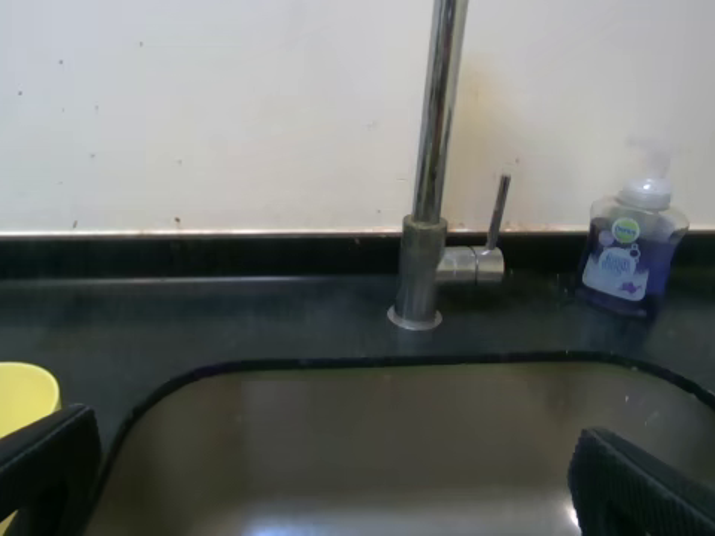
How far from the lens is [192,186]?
1.481 ft

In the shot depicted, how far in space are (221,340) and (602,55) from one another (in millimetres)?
415

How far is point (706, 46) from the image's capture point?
0.45m

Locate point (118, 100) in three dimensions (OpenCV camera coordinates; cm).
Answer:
(-20.8, -14.6, 41.4)

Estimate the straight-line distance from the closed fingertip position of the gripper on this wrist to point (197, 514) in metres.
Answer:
0.23

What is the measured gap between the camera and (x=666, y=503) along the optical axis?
7.1 centimetres

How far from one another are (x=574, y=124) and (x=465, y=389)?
0.927ft

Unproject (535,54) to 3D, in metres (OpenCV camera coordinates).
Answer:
(0.157, -0.190, 0.439)

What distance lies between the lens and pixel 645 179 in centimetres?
43.2

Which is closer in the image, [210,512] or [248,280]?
[210,512]

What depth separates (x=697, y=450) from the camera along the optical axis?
0.32 meters

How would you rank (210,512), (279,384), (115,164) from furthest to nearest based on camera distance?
1. (115,164)
2. (279,384)
3. (210,512)

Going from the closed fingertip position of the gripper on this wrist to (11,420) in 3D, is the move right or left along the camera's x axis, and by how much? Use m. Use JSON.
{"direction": "left", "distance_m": 0.170}

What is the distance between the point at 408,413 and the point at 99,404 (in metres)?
0.21

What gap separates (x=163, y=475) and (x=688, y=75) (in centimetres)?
54.9

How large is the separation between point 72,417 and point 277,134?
0.39m

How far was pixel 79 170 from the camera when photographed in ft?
1.42

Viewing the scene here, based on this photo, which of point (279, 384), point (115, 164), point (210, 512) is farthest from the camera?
point (115, 164)

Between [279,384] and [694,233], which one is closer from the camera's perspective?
[279,384]

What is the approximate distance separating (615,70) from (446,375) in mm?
325

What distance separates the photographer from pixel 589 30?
0.44 meters

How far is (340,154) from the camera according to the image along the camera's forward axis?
457mm

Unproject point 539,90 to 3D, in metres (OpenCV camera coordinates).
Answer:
(0.166, -0.162, 0.452)

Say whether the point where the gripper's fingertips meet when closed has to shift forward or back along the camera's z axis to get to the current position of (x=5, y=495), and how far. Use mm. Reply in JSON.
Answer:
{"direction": "back", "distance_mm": 29}

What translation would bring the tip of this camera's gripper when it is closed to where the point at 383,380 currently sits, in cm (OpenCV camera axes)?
(2.2, 5.0, 25.0)

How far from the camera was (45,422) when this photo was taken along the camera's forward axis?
81mm

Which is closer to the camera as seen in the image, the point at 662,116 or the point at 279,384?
the point at 279,384
